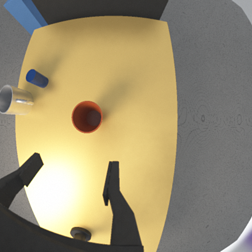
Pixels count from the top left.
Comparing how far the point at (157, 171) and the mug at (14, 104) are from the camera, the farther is the point at (157, 171).
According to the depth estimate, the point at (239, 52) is 51.6 inches from the camera.
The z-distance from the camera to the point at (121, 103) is 13.3 inches.
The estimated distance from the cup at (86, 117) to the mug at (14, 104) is 8.7 inches.
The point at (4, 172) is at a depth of 43.3 inches.
